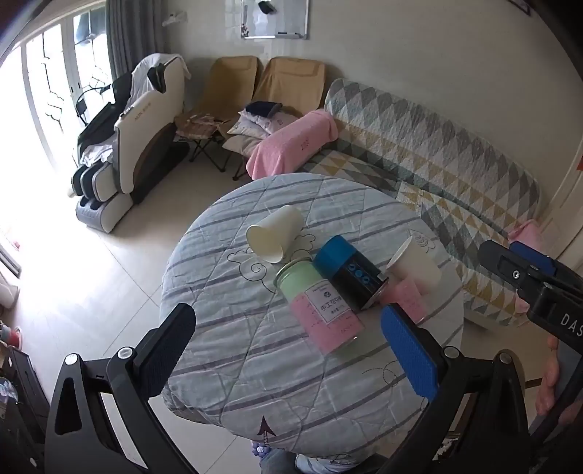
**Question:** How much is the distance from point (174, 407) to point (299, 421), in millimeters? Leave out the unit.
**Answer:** 199

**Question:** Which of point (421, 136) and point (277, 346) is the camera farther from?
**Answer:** point (421, 136)

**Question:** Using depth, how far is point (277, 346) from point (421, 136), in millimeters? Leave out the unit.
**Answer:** 1291

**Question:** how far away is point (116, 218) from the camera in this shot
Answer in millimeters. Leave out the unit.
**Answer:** 1285

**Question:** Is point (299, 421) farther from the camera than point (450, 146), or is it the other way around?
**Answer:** point (450, 146)

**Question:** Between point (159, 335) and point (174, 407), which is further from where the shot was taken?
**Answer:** point (174, 407)

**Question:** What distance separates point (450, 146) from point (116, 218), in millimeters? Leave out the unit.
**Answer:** 2231

